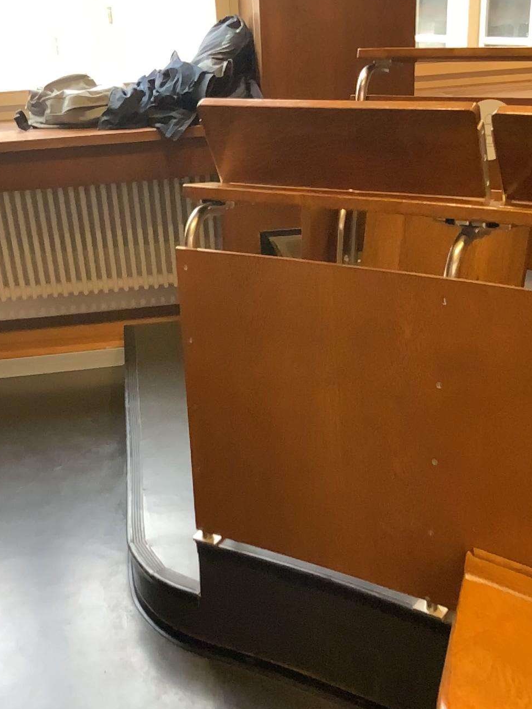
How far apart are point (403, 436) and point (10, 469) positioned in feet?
5.96

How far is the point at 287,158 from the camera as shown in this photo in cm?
167

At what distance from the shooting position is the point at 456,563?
1607 mm

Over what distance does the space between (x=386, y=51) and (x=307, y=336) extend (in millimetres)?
2206

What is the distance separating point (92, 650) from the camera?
2.11 meters

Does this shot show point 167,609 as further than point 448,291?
Yes

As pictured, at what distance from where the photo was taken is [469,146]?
1.47 meters

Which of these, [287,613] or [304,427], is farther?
[287,613]

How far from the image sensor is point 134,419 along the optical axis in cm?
289

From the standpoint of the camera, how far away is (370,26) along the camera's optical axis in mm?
3438

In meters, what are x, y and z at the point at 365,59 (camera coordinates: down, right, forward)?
(-1.13, 0.38, 3.47)

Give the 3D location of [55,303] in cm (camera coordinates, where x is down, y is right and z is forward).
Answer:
(-23, -96, 402)

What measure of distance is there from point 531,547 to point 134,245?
2.81 metres

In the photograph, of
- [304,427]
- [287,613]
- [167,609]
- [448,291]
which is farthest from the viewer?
[167,609]

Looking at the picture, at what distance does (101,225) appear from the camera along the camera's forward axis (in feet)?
12.8

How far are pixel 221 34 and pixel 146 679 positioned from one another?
253 cm

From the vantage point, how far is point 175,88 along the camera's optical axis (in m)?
3.54

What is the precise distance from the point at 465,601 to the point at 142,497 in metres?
1.16

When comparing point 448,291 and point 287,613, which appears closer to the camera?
point 448,291

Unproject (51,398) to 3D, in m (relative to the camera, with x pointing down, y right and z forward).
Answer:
(0.18, -0.86, 3.52)

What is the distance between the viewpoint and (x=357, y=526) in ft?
5.61

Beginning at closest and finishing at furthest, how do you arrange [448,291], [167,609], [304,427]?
[448,291], [304,427], [167,609]

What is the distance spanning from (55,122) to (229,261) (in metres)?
2.33
